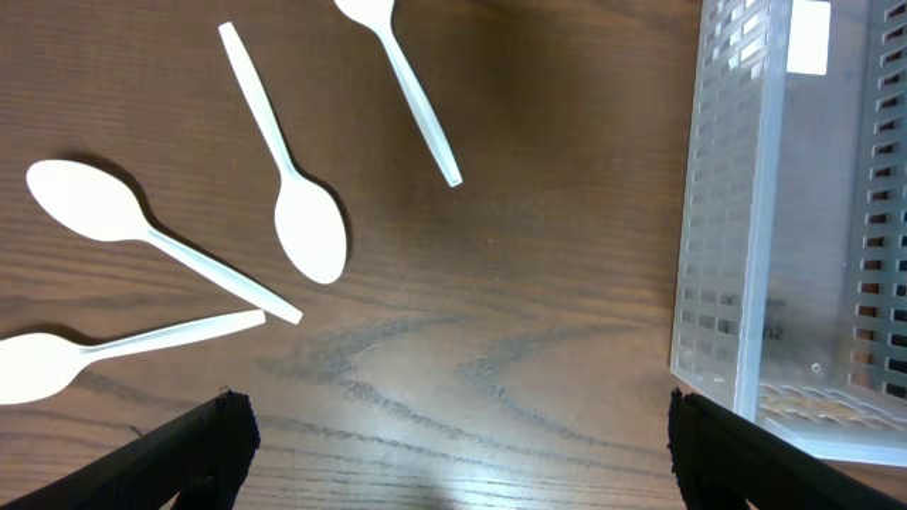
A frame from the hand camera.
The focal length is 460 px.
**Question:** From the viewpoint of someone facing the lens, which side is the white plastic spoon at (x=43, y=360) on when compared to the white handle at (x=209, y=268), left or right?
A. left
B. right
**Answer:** B. right

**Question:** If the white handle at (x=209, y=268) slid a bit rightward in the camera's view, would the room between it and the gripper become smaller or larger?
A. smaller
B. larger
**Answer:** A. smaller

